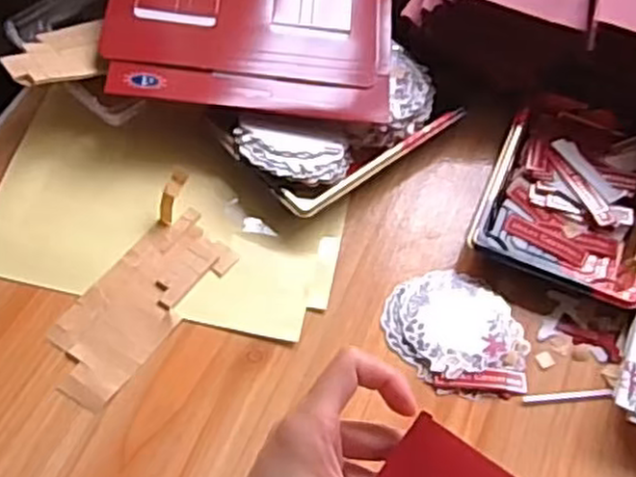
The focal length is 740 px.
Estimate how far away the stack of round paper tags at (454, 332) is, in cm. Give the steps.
Edges: (382, 332), (524, 332)
Real span ≈ 9.0 cm
Apparent span = 524 − 382 = 142 px
Depth = focal length × real span / apparent span = 740 × 9.0 / 142 = 46.9 cm
